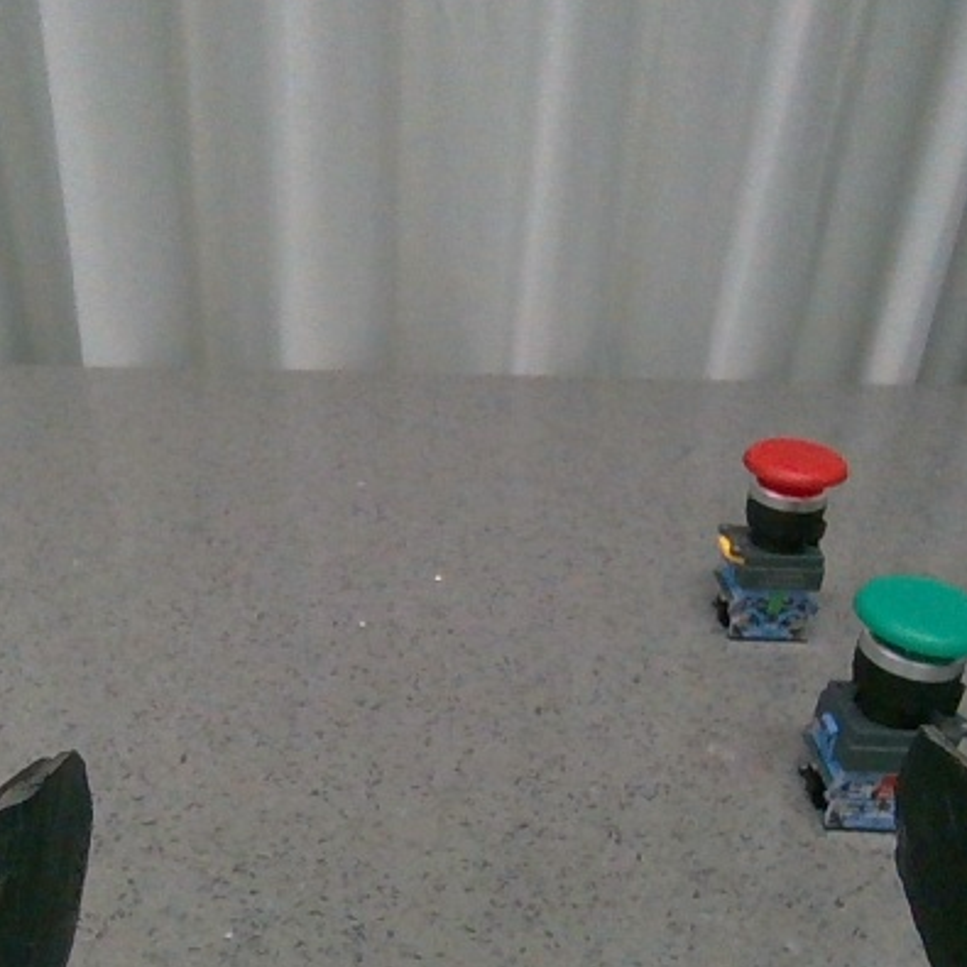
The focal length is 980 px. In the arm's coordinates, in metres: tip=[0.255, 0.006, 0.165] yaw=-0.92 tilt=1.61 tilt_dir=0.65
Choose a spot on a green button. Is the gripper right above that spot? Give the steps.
Green button: pixel (926, 618)
Spot straight below the gripper: below the image
Gap right in the image ≈ 0.149 m
Gap up in the image ≈ 0.161 m
Image right, in the arm's axes = (cos(yaw), sin(yaw)) = (cos(-0.92), sin(-0.92)) = (0.606, -0.796)
Image up, in the arm's axes = (-sin(yaw), cos(yaw)) = (0.796, 0.606)
Move = gap right × image right + gap up × image up = 0.149 × (0.606, -0.796) + 0.161 × (0.796, 0.606) = (0.218, -0.021) m
Target = tip + move = (0.255, 0.006) + (0.218, -0.021) = (0.473, -0.015) m
Distance to move = √(0.218² + (-0.021)²) = 0.219 m
Lined up (within 0.02 m)? 0.219 ≥ 0.02, so no
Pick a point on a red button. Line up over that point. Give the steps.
Red button: pixel (796, 473)
Spot straight below the gripper: below the image
Gap right in the image ≈ 0.144 m
Gap up in the image ≈ 0.251 m
Image right, in the arm's axes = (cos(yaw), sin(yaw)) = (cos(-0.92), sin(-0.92)) = (0.606, -0.796)
Image up, in the arm's axes = (-sin(yaw), cos(yaw)) = (0.796, 0.606)
Move = gap right × image right + gap up × image up = 0.144 × (0.606, -0.796) + 0.251 × (0.796, 0.606) = (0.287, 0.037) m
Target = tip + move = (0.255, 0.006) + (0.287, 0.037) = (0.542, 0.043) m
Distance to move = √(0.287² + 0.037²) = 0.289 m
Lined up already (within 0.02 m)? 0.289 ≥ 0.02, so no
